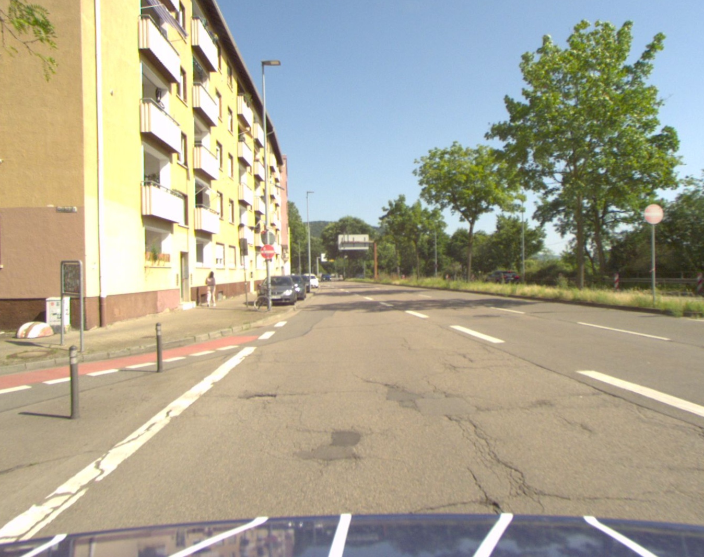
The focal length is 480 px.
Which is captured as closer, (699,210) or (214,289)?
(214,289)

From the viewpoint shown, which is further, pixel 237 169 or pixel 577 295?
pixel 237 169

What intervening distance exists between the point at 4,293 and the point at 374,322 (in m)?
10.2

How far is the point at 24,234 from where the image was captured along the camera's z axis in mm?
12219

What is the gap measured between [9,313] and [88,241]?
8.61ft

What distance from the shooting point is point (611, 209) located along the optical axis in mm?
38955

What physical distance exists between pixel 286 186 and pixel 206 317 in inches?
1874

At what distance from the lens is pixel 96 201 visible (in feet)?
42.2

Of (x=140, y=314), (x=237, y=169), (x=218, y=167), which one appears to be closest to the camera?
(x=140, y=314)

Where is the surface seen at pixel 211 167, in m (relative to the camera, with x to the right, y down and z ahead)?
(-6.80, -5.38, 22.90)

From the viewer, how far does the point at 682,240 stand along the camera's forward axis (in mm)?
32598

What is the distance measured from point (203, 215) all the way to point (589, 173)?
16.7 metres

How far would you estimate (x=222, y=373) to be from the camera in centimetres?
826

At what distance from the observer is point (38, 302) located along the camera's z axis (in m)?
12.2

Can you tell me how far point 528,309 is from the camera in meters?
17.7

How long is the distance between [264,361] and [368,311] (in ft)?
33.8

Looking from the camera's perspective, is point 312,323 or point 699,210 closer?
point 312,323

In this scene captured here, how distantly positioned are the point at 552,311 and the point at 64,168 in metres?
15.9

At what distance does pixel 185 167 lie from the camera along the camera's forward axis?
809 inches

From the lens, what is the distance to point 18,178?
40.0ft

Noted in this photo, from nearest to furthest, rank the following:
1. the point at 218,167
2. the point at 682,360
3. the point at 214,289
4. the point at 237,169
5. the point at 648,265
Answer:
the point at 682,360, the point at 214,289, the point at 218,167, the point at 237,169, the point at 648,265

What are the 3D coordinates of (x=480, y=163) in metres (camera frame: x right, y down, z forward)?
(8.97, -8.03, 33.38)

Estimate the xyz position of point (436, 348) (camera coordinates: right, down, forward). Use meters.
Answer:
(1.76, 1.45, 10.00)
